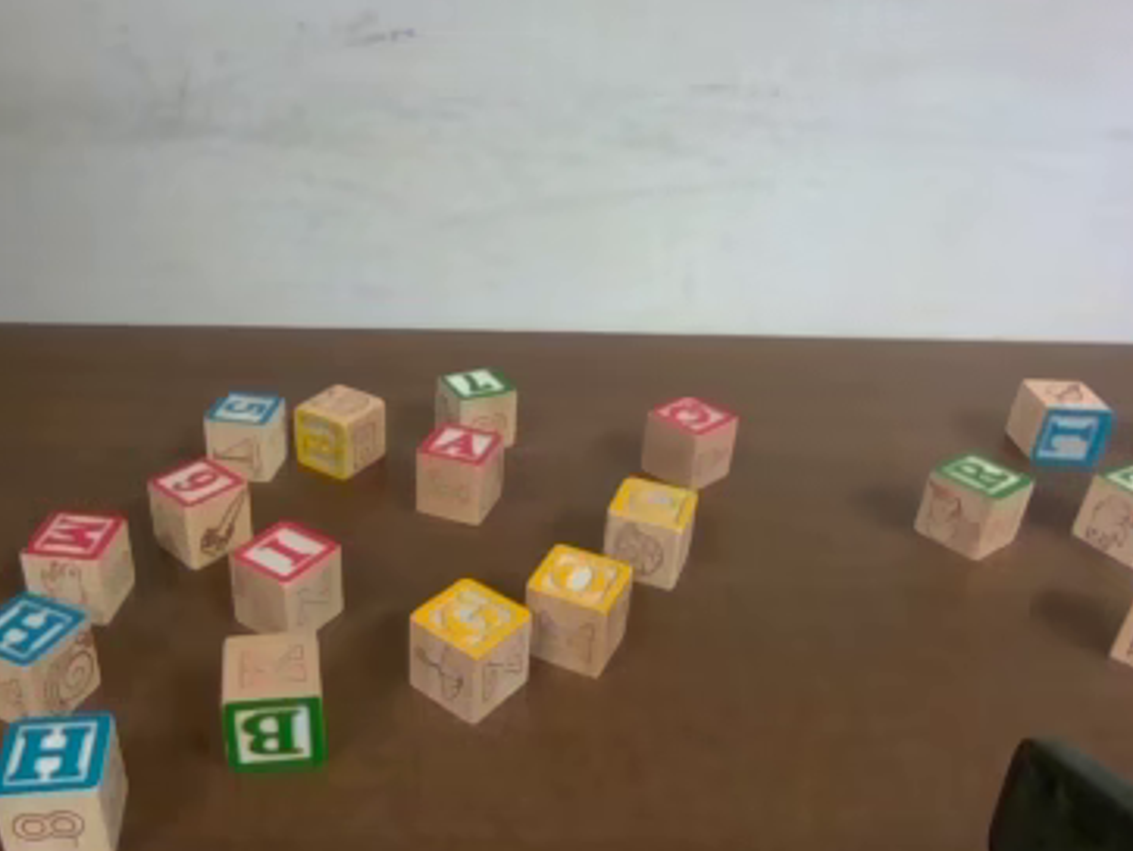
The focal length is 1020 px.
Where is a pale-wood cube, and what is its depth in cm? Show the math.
Position in the image: (201, 524)
Endpoints: (197, 461), (204, 564)
Size in the image = sqrt((204 - 197)^2 + (564 - 461)^2) = 103 px
Physical size ≈ 4.2 cm
Depth = focal length * physical size / size in the image = 1020 * 4.2 / 103 = 41.6 cm
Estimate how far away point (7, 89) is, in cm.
56.1
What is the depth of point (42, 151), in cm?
57.9
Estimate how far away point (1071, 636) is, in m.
0.381
